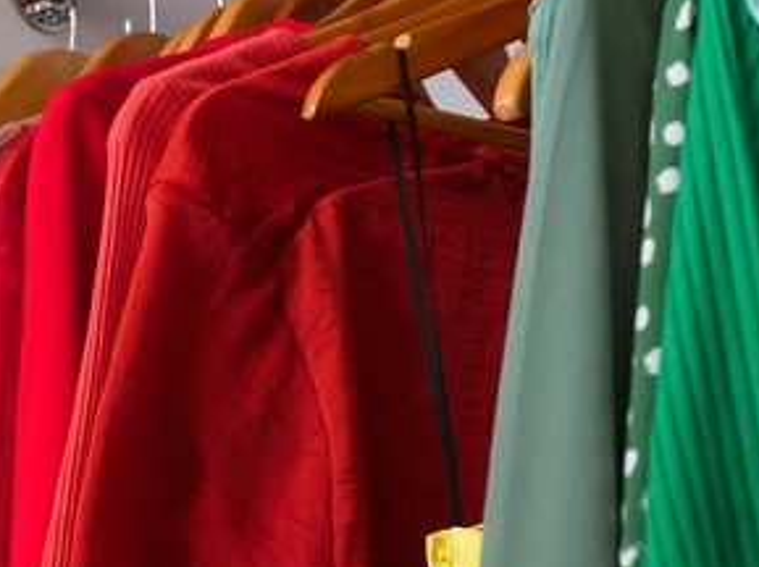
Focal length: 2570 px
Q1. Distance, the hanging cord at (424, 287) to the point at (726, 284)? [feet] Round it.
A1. 1 ft or so.

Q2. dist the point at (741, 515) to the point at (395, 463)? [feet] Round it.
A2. approx 1 ft

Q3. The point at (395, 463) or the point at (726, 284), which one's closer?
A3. Should be the point at (726, 284).

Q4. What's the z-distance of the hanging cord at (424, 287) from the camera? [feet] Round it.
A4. Looks like 4 ft.

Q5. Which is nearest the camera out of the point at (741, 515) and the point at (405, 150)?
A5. the point at (741, 515)

